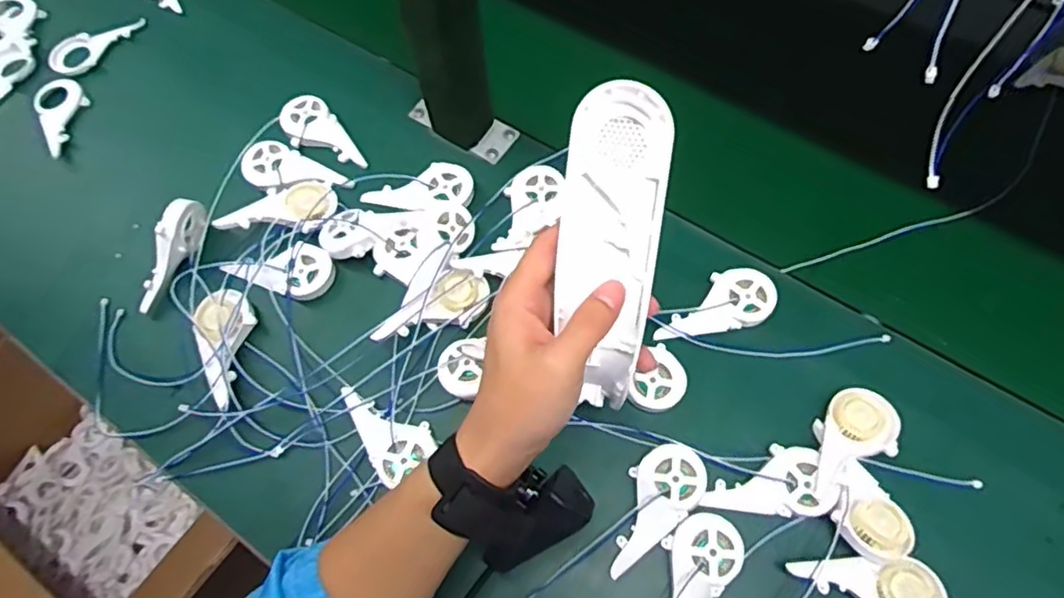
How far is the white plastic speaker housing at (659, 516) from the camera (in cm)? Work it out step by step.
Opposite edges: (706, 473), (609, 571)
True span ≈ 9.2 cm
Apparent span = √((706 - 609)² + (571 - 473)²) = 138 px
Focal length ≈ 620 px
Depth = focal length × true span / apparent span = 620 × 9.2 / 138 = 41.3 cm
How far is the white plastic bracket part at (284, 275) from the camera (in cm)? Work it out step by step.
Opposite edges: (228, 263), (321, 295)
True span ≈ 7.8 cm
Apparent span = √((321 - 228)² + (295 - 263)²) = 98 px
Depth = focal length × true span / apparent span = 620 × 7.8 / 98 = 49.3 cm
